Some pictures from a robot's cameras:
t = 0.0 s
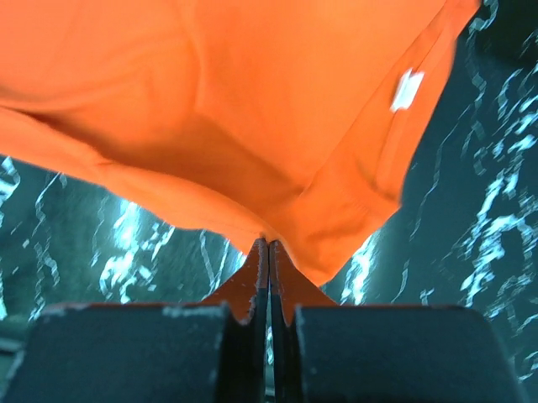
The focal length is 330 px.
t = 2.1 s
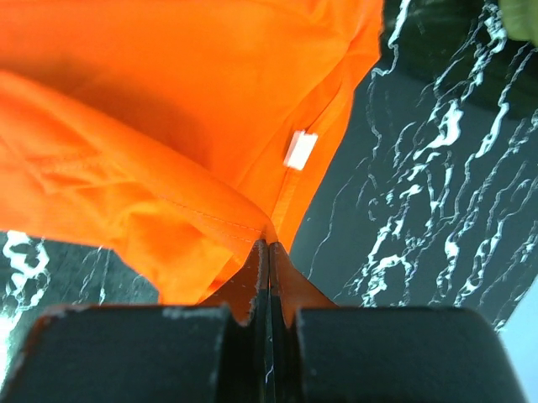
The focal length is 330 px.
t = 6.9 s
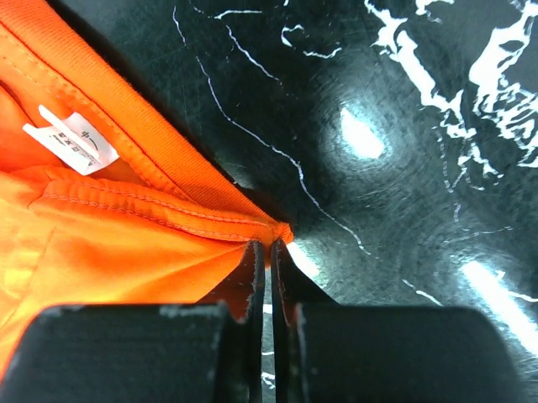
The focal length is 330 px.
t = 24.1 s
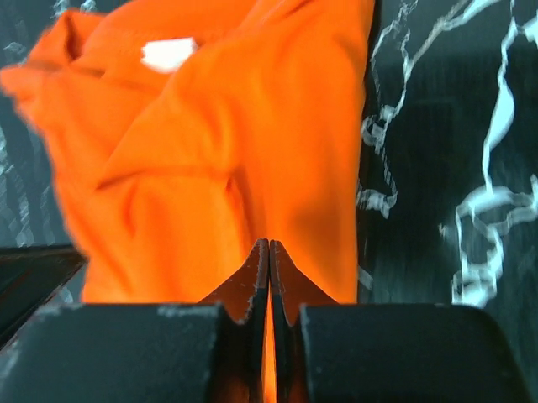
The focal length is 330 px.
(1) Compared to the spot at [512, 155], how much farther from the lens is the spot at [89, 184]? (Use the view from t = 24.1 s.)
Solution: 0.073m
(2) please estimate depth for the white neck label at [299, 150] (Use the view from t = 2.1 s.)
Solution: 0.237m
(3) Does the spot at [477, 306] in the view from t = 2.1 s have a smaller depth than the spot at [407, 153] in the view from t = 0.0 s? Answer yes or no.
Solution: no
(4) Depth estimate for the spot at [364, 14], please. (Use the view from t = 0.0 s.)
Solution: 0.259m
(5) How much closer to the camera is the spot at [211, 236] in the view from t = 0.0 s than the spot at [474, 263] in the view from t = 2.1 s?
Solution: 0.073m
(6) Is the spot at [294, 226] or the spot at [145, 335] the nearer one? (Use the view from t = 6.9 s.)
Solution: the spot at [145, 335]
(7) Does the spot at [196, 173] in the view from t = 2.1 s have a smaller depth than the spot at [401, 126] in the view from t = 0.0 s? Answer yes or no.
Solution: yes
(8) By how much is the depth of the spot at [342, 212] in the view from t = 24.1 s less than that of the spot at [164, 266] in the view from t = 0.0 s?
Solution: 0.163m
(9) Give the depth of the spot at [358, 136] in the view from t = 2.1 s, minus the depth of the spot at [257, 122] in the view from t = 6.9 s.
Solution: 0.130m
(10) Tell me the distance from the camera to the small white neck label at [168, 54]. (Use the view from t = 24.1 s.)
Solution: 0.166m
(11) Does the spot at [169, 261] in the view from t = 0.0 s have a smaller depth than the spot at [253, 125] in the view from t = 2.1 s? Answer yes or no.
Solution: no
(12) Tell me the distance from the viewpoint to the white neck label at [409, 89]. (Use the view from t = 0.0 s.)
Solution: 0.271m
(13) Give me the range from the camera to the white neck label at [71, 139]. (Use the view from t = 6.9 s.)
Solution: 0.137m
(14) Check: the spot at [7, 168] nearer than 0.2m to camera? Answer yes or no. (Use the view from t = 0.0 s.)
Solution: no
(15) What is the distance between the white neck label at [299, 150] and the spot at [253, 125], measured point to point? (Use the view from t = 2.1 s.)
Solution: 0.037m
